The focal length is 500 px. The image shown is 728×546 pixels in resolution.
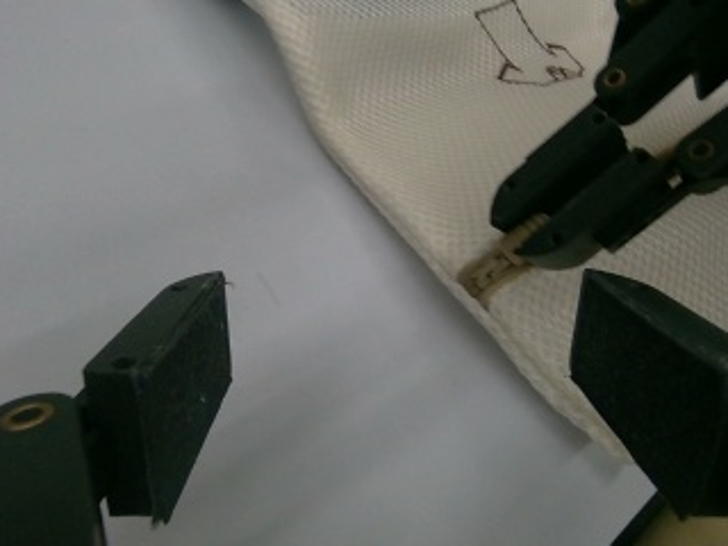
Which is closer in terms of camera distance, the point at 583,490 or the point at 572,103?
the point at 583,490

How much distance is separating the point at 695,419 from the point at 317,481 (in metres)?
0.092

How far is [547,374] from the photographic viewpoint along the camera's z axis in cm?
16.1

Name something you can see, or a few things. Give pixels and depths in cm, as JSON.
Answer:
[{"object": "black arrow drawing", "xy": [531, 44], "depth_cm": 27.2}]

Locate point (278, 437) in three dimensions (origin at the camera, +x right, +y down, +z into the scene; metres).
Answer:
(-0.024, 0.045, 0.135)

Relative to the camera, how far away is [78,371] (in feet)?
0.432

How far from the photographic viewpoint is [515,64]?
25.7 centimetres

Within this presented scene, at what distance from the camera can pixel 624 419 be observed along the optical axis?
0.086 metres

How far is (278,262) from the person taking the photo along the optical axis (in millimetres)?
165

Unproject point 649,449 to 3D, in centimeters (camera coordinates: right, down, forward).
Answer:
(4.5, 2.8, 8.0)

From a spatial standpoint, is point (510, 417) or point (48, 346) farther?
point (510, 417)

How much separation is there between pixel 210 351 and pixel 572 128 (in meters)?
0.111

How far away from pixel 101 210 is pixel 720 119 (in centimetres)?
17.5

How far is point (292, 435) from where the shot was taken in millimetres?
136

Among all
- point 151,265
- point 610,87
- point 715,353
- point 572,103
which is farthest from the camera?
point 572,103

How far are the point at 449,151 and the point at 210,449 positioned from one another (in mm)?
148

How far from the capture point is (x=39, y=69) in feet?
0.618

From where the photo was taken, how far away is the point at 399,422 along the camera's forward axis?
14.5cm
